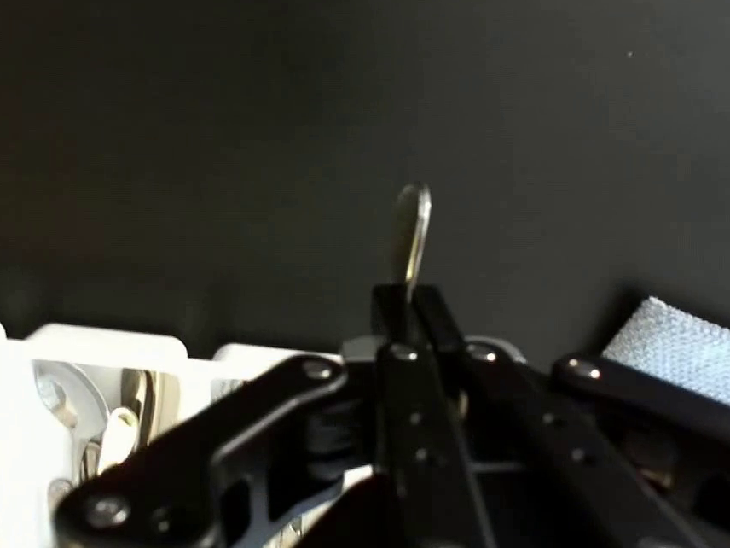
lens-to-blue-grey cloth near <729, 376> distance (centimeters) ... 36.7
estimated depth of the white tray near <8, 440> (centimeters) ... 31.4
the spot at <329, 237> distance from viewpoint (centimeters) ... 31.6
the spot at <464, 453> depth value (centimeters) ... 9.3
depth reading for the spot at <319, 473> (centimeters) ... 12.3
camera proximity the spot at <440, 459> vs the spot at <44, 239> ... spot at <440, 459>
